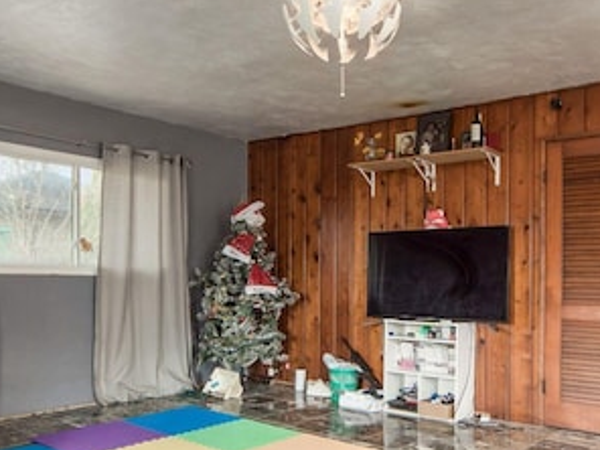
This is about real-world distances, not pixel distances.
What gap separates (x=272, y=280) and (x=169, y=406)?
148 centimetres

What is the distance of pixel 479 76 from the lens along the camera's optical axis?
13.5 feet

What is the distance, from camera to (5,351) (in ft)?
15.4

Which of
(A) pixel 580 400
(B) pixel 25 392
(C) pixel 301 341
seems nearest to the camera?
(A) pixel 580 400

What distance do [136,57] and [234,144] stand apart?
229cm

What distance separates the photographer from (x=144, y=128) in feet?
18.7

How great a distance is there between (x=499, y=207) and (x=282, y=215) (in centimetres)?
237

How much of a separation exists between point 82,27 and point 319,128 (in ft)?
8.45

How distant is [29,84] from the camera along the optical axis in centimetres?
487

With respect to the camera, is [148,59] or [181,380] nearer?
[148,59]

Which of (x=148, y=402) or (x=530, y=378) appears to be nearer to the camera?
(x=530, y=378)

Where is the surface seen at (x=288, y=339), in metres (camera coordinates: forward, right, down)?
(5.95, -0.09, 1.19)

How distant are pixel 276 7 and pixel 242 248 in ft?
9.18

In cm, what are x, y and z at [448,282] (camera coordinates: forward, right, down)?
(462, 123, 48)

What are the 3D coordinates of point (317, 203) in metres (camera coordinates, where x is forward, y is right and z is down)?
(5.85, 0.20, -0.19)

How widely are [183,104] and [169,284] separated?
1.62 meters

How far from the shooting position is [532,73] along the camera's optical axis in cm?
401

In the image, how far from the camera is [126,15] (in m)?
3.53

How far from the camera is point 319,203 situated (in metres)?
5.83

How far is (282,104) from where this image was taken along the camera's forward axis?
5091mm

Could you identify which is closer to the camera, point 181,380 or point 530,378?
point 530,378

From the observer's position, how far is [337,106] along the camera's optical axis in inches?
201

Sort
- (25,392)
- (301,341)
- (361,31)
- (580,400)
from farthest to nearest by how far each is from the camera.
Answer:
(301,341) → (25,392) → (580,400) → (361,31)
